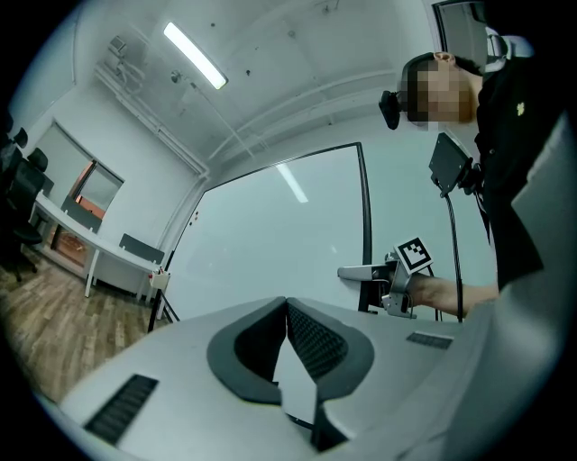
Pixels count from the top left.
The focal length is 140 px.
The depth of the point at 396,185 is 0.77 m.
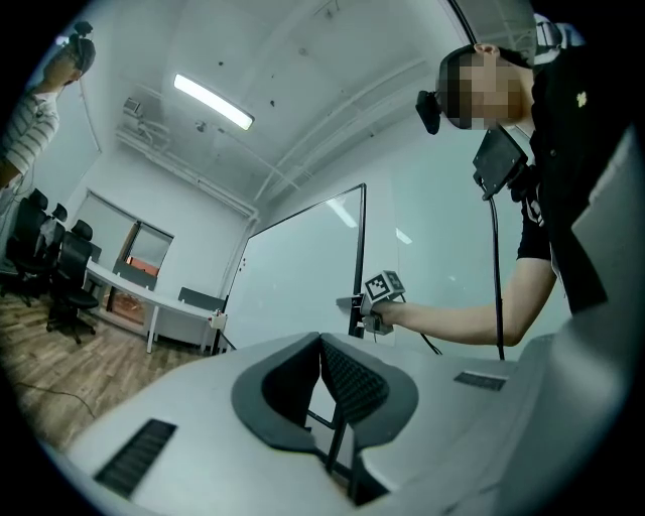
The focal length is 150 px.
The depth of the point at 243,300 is 0.95 m.
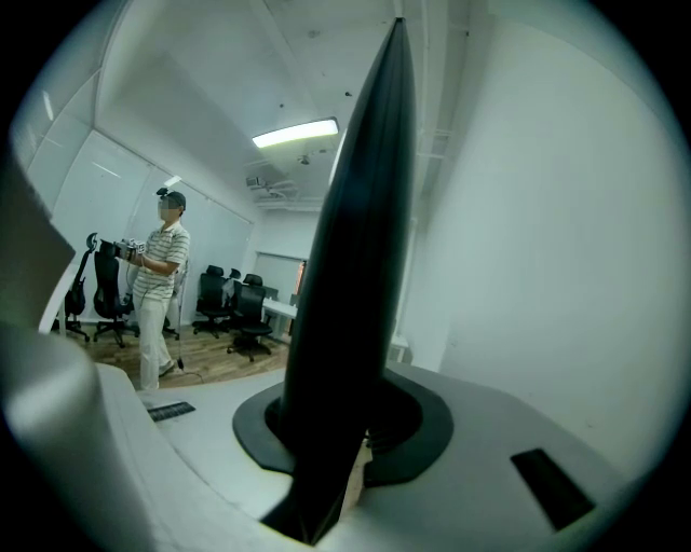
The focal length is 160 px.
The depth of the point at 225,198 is 2.65 m.
